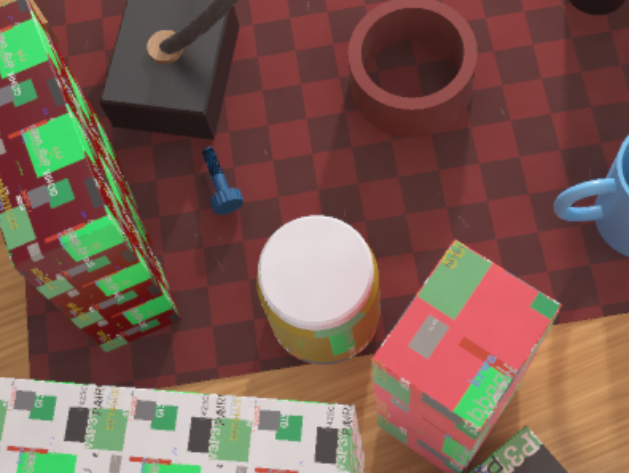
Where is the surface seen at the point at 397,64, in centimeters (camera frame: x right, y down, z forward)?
(6.5, -13.6, 82.9)

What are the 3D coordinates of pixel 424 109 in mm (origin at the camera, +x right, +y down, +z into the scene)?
(80, -92, 763)

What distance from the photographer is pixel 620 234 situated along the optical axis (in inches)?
29.13

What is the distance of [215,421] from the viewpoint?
0.546m

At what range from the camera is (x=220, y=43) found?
79.6 cm

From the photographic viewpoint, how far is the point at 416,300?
0.553 metres

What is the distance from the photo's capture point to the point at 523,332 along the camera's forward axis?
1.781 ft

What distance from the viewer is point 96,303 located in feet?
2.212

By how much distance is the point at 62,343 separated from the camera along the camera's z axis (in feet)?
2.531

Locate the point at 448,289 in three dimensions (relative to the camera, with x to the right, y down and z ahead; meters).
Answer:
(0.070, 0.027, 0.553)

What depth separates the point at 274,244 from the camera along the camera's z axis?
67.6cm

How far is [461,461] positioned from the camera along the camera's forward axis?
64.0 centimetres
